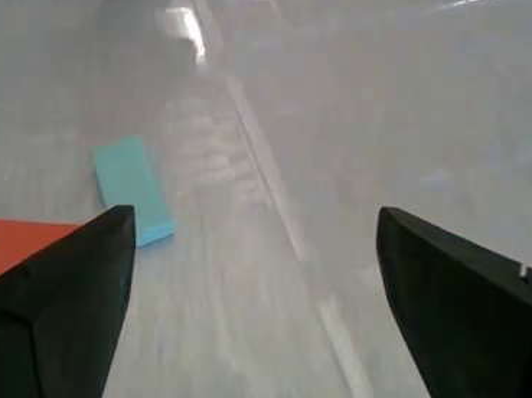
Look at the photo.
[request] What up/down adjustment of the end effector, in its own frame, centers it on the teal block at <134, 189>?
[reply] 53 mm down
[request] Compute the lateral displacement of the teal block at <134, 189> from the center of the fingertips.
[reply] 51 mm to the left
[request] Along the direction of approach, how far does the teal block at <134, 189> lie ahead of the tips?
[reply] around 131 mm
